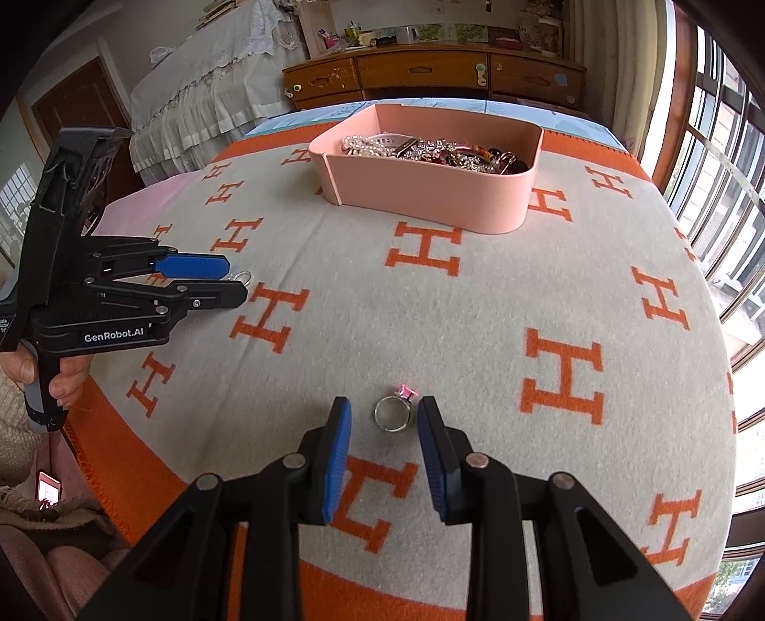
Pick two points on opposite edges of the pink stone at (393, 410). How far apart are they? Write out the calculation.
Actual size ~ 2.4 cm
Opposite edges: (383, 431), (406, 385)
Apparent size = sqrt((406 - 383)**2 + (431 - 385)**2) = 51 px
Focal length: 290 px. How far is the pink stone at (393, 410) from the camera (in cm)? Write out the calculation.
Distance = focal length * actual size / apparent size = 290 * 2.4 / 51 = 13.6 cm
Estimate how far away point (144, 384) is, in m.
0.165
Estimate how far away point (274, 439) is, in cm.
13.2
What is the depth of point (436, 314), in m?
0.154
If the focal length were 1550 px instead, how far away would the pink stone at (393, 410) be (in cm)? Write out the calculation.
Distance = focal length * actual size / apparent size = 1550 * 2.4 / 51 = 72.9 cm
